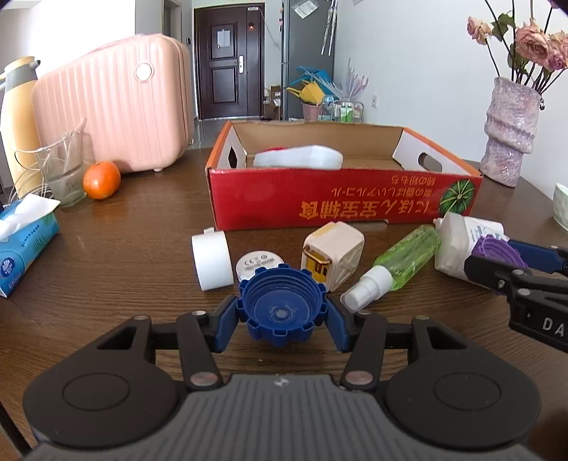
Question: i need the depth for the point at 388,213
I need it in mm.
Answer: 280 mm

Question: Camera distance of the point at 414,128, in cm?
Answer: 117.9 cm

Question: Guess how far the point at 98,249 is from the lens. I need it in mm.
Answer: 248 mm

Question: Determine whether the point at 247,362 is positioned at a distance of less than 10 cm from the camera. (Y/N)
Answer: N

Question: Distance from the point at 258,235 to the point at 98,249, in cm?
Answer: 18.6 cm

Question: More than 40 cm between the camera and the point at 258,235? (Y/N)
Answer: N

